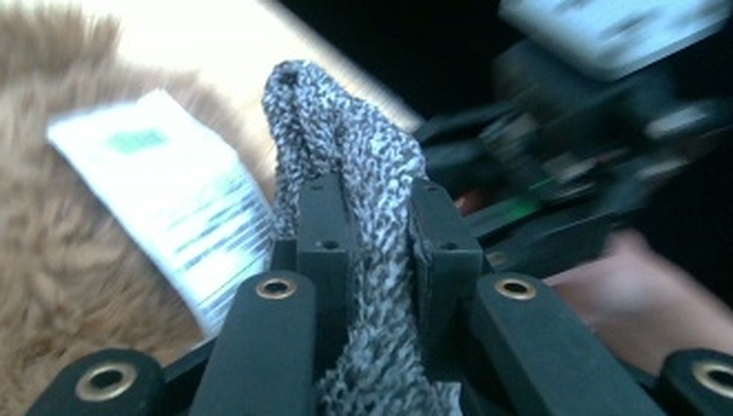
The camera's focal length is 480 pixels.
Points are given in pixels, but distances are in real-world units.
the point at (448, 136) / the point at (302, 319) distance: 14.9 cm
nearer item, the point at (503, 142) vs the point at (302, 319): The point at (302, 319)
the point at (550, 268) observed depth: 17.3 cm
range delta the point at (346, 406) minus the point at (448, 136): -12.1 cm
